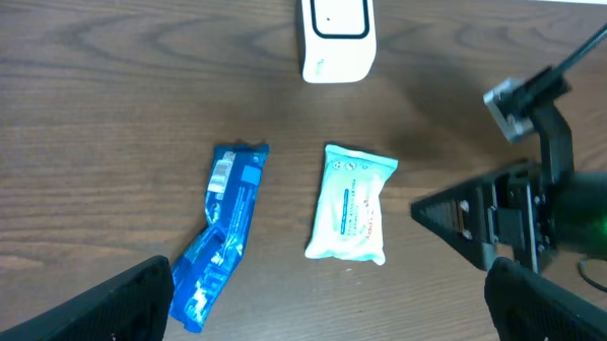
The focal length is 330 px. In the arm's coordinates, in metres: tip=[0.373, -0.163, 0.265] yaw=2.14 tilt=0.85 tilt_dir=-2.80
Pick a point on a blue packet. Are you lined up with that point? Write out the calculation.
Blue packet: pixel (204, 268)
Going straight down, the gripper lands at: (258, 282)
Gap right in the image ≈ -0.053 m
Gap up in the image ≈ 0.011 m
Image right, in the arm's axes = (cos(yaw), sin(yaw)) = (cos(2.14), sin(2.14)) = (-0.539, 0.842)
Image up, in the arm's axes = (-sin(yaw), cos(yaw)) = (-0.842, -0.539)
Move = gap right * image right + gap up * image up = -0.053 * (-0.539, 0.842) + 0.011 * (-0.842, -0.539) = (0.019, -0.051) m
Goal = tip + move = (0.373, -0.163) + (0.019, -0.051) = (0.392, -0.214) m
Distance to move = sqrt(0.019^2 + (-0.051)^2) = 0.054 m
Lined up (within 0.02 m)? 0.054 >= 0.02, so no
